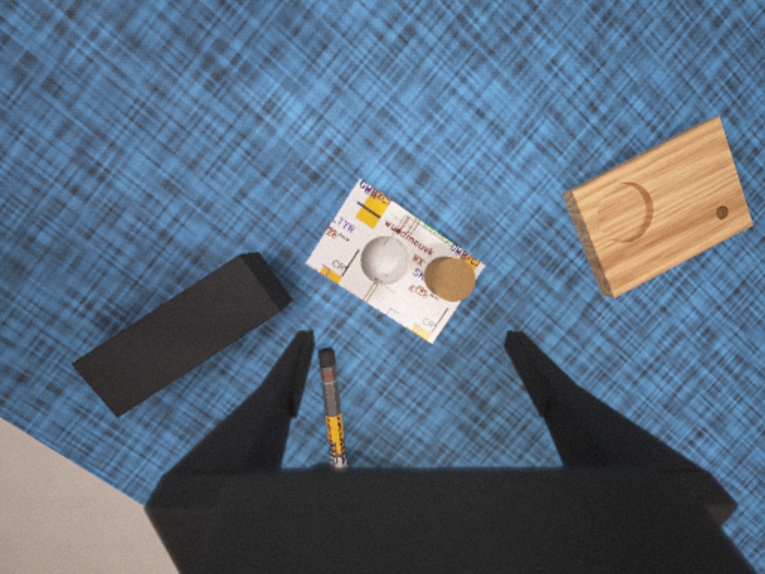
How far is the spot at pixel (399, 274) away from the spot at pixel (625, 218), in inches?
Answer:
5.4 in
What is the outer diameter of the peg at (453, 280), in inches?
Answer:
0.8 in
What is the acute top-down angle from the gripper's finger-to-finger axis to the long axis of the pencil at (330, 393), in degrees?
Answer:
84 deg
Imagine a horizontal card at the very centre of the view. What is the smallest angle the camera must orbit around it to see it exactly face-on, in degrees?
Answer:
9 deg
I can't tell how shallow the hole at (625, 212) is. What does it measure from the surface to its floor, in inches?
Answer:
0.2 in
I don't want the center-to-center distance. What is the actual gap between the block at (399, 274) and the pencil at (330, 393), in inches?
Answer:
1.4 in
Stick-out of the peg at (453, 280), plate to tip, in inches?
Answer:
0.7 in
